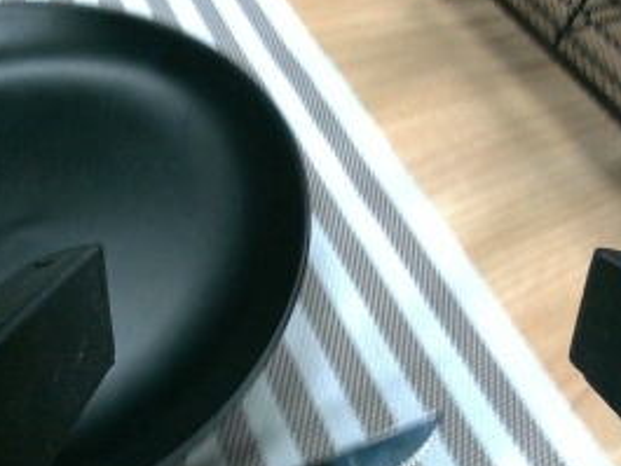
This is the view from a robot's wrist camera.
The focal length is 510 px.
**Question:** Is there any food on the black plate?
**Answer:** No, none is visible.

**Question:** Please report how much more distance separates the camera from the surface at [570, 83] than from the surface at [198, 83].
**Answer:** Roughly 54 millimeters

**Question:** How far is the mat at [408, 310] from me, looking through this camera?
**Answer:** Roughly 192 millimeters

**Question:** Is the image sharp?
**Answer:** No, the image looks somewhat soft and blurry.

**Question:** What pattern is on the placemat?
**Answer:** Gray and white stripes

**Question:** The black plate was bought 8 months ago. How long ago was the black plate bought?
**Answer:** The black plate was bought 8 months ago.

